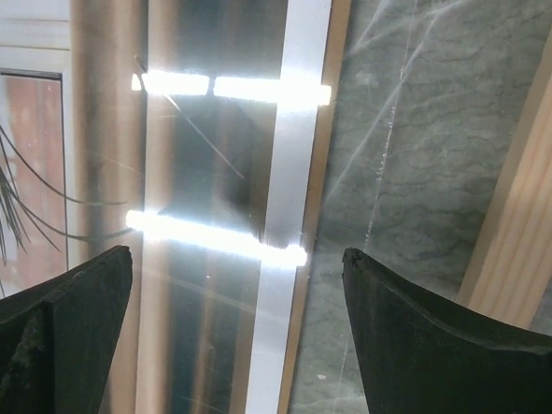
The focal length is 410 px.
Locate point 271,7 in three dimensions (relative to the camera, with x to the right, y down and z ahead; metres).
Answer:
(-0.002, -0.080, 0.160)

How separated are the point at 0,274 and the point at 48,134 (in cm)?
10.2

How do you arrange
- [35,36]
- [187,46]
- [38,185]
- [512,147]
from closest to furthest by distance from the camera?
1. [512,147]
2. [187,46]
3. [35,36]
4. [38,185]

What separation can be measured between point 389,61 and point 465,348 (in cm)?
12.0

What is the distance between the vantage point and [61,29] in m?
0.19

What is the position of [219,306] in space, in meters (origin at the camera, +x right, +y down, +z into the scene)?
(-0.028, 0.049, 0.198)

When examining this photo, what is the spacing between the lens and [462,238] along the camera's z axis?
0.534ft

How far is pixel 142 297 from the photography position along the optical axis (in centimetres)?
21.1

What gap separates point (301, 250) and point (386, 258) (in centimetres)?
3.6

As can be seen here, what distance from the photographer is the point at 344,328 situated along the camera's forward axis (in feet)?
0.61

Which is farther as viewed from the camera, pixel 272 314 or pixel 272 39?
pixel 272 314

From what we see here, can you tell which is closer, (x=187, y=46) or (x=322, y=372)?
(x=187, y=46)

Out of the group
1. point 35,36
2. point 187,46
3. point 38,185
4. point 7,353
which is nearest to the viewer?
point 7,353

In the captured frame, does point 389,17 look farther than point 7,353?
Yes

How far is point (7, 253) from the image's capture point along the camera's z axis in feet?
0.77

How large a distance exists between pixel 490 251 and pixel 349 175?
58mm

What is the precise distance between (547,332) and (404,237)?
2.50 inches

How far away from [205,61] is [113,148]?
0.06 meters

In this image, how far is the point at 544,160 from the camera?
132 mm

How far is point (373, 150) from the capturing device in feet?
0.54

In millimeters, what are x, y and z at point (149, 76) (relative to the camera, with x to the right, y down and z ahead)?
(-58, -60, 181)

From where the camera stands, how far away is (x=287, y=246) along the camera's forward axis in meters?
0.18

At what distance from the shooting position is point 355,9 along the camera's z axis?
0.507 feet
